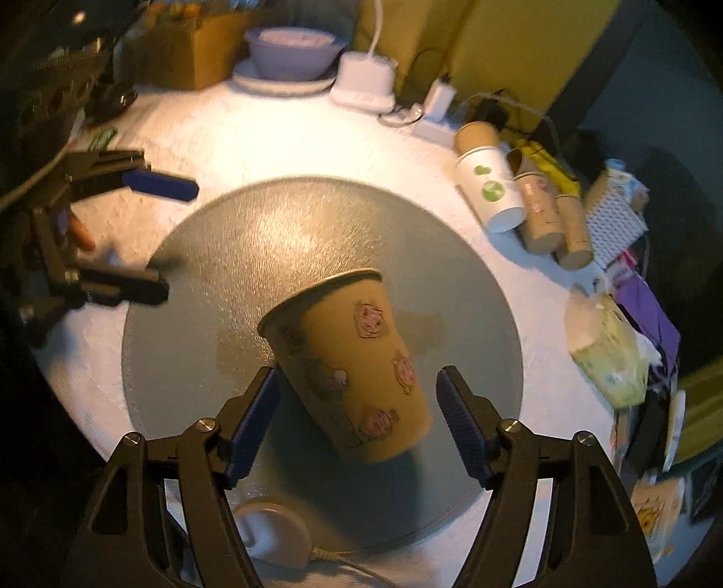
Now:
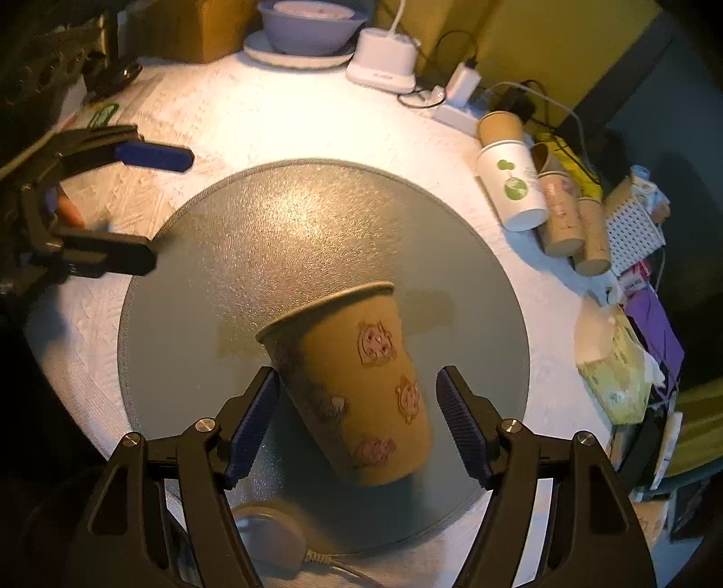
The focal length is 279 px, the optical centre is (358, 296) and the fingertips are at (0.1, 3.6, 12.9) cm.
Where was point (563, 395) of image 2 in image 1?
[559, 382]
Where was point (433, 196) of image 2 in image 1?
[415, 204]
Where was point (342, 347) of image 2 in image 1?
[340, 322]
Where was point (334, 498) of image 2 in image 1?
[339, 489]
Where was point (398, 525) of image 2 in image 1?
[406, 517]
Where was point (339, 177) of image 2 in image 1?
[327, 192]
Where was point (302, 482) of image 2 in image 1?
[306, 474]
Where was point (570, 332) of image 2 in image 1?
[560, 322]
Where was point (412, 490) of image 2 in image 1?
[417, 473]
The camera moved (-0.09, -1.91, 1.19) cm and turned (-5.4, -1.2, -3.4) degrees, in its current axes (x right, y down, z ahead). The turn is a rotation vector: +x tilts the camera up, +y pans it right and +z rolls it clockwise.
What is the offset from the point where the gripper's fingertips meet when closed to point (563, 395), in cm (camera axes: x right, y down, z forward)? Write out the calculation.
In image 1: (559, 382)
Lens distortion: too large to triangulate
Estimated depth: about 20.2 cm
Right of the camera: about 19.8 cm
Down from the camera: about 9.6 cm
Offset = (right, down, depth) - fingertips = (19.8, 9.6, 20.2) - (0.1, 3.6, 12.9) = (19.7, 6.0, 7.3) cm
Between the fingers? no
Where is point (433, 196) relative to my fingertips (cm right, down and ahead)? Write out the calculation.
In image 1: (415, 204)
Lens distortion: too large to triangulate
Estimated depth: about 24.8 cm
Right of the camera: about 7.1 cm
Down from the camera: about -9.6 cm
Offset = (right, down, depth) - fingertips = (7.1, -9.6, 24.8) - (0.1, 3.6, 12.9) = (7.0, -13.2, 11.9) cm
Between the fingers? no
